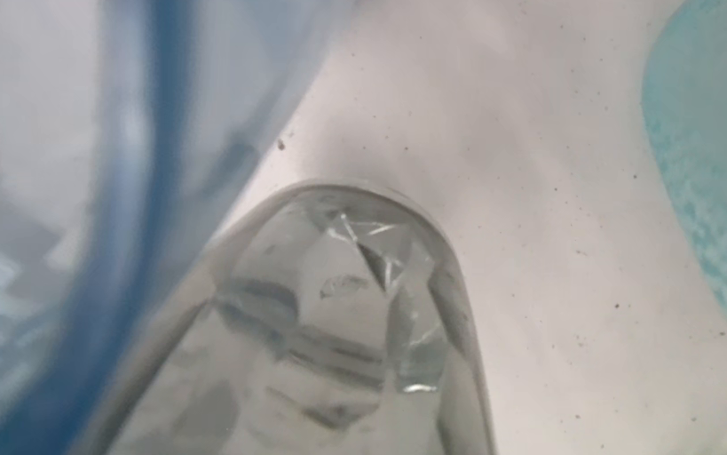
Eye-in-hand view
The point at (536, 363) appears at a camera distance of 192mm.
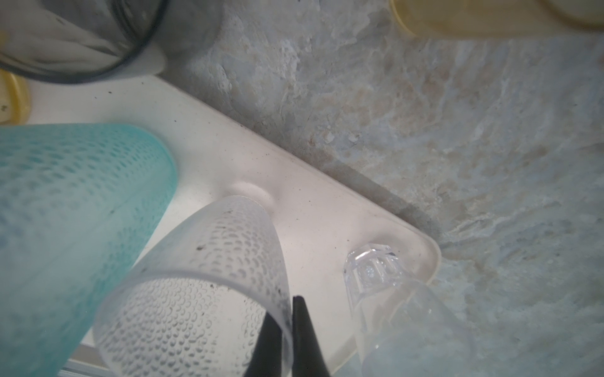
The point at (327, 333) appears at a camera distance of 224mm.
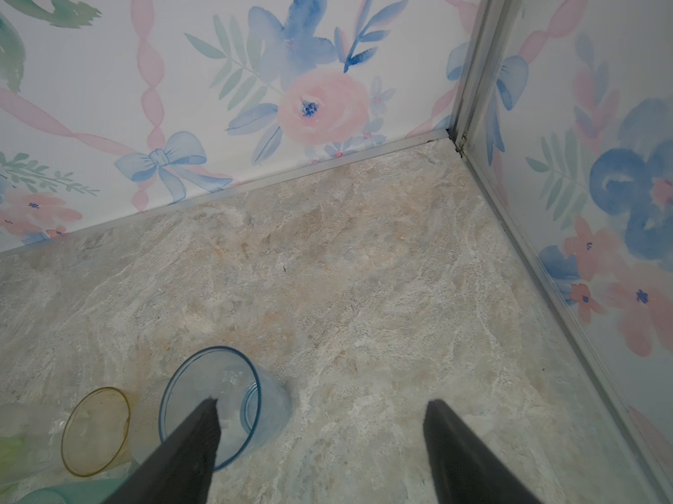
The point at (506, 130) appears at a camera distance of 443mm.
